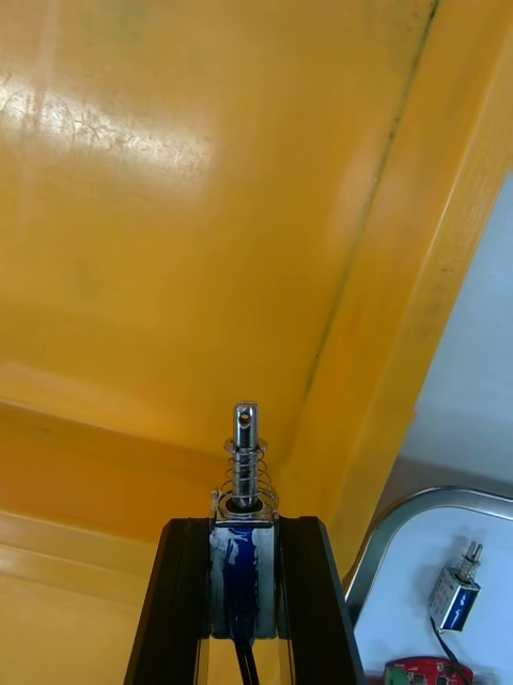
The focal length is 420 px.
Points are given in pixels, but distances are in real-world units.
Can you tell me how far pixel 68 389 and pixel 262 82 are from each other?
170 millimetres

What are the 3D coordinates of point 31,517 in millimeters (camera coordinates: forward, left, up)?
(156, 81, -70)

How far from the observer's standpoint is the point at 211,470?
212mm

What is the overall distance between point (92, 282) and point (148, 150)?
66mm

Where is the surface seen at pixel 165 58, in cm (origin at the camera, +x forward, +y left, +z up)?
(17.7, 3.4, 11.6)

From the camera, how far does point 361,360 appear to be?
161mm

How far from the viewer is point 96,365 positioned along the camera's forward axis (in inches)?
8.26

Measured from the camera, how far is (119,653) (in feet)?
0.831

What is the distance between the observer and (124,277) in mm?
199

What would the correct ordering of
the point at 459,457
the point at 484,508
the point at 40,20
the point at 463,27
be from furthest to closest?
1. the point at 459,457
2. the point at 484,508
3. the point at 40,20
4. the point at 463,27

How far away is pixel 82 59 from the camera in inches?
6.94

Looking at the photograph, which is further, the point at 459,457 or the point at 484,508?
the point at 459,457

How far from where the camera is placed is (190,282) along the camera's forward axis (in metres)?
0.200

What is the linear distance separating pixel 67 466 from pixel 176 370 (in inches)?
2.57

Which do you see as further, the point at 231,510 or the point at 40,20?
the point at 40,20

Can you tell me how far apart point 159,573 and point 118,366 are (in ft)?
0.455

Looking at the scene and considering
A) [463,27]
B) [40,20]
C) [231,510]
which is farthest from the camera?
[40,20]

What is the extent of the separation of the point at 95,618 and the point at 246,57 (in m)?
0.308

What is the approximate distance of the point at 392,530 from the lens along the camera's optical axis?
0.659 feet

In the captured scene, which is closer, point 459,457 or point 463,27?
point 463,27

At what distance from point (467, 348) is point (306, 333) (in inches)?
3.25

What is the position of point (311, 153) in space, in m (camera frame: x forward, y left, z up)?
(0.187, -0.029, 0.080)

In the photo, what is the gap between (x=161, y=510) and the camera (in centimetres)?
17.7
